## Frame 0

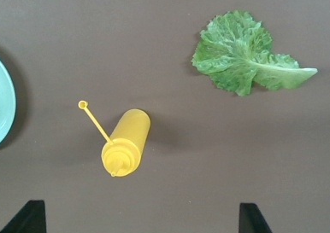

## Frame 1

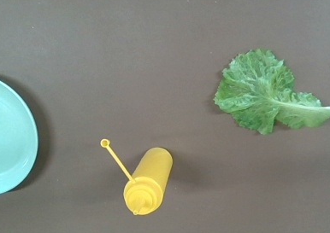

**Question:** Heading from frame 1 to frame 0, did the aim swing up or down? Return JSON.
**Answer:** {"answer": "down"}

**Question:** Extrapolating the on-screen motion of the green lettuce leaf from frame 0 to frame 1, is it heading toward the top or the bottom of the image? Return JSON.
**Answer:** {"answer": "the bottom"}

